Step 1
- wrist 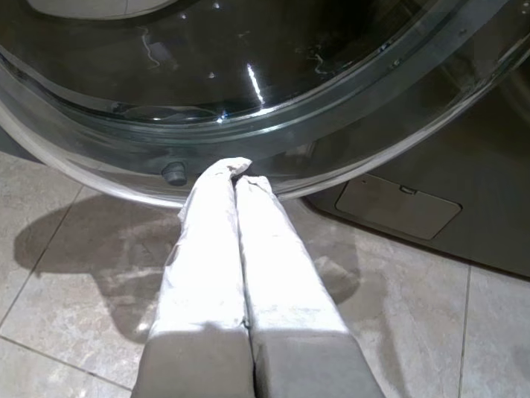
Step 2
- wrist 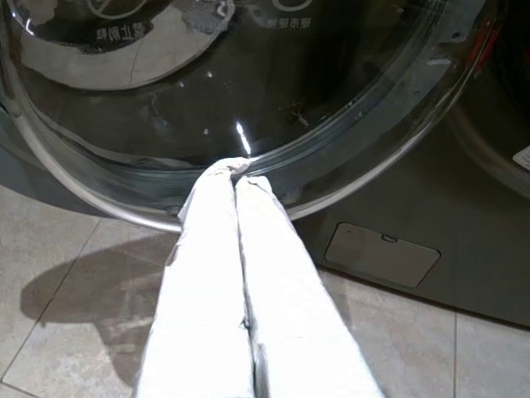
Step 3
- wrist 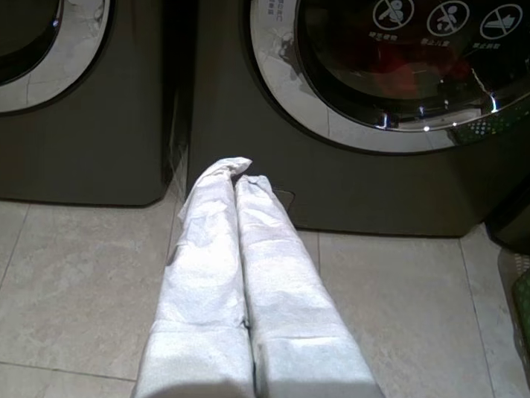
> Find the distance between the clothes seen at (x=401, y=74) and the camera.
830 millimeters
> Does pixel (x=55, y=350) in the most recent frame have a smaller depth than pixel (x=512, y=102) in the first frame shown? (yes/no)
no
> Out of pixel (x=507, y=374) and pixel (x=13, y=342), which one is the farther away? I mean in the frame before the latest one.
pixel (x=507, y=374)
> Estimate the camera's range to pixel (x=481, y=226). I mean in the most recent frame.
1273 millimeters
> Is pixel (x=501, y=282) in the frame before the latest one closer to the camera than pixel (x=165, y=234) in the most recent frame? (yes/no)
yes
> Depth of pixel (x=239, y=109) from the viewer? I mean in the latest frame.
863 millimeters
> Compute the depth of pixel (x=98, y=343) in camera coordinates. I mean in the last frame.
941 millimeters
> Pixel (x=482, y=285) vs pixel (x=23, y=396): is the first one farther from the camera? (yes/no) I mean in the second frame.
yes
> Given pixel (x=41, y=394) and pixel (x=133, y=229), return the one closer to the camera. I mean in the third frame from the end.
pixel (x=41, y=394)
